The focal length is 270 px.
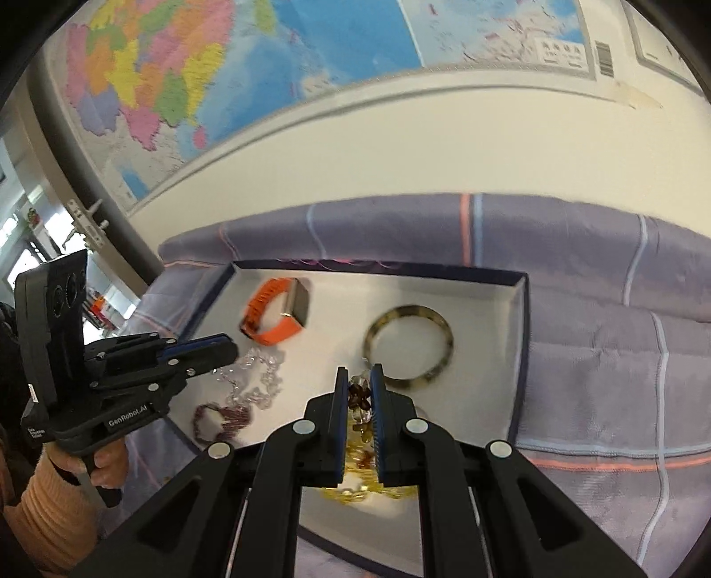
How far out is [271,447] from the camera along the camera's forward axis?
0.068 meters

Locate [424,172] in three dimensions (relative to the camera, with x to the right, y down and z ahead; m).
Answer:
(0.059, -0.118, 0.213)

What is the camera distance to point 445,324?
17.4 cm

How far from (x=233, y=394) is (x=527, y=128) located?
31.9cm

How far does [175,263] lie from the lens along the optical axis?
49.2 cm

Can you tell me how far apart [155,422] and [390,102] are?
385 millimetres

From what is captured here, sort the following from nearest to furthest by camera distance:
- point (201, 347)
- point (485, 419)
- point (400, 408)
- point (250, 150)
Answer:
point (400, 408) → point (485, 419) → point (201, 347) → point (250, 150)

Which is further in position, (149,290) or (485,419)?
(149,290)

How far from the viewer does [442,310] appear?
0.616 feet

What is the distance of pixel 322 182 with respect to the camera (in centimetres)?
26.3

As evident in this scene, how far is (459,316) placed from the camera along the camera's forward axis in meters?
0.181

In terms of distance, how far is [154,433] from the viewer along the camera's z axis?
0.693ft

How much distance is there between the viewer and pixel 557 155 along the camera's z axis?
0.473 ft

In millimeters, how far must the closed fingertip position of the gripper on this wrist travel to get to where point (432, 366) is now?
61

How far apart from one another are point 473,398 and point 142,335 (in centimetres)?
25.1

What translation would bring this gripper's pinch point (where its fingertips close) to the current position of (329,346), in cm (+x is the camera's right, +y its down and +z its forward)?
(-2.2, -0.7, 7.6)

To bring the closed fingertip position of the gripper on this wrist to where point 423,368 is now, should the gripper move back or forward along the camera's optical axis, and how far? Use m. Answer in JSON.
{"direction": "forward", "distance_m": 0.040}

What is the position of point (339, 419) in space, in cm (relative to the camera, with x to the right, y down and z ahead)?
(-0.6, 3.7, 8.5)

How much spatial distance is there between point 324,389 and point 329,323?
2.21 inches

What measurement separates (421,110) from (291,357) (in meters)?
0.224

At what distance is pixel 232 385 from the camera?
0.214 meters

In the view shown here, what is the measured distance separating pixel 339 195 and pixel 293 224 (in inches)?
2.58

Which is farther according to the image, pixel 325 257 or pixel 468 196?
pixel 325 257

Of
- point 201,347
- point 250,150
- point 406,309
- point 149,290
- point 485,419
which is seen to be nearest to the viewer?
point 485,419

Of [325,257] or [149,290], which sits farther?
[149,290]

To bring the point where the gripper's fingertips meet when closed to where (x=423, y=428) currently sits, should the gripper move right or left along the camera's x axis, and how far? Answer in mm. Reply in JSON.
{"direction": "right", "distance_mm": 19}

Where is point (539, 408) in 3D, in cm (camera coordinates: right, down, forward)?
(10.7, 5.9, 12.7)
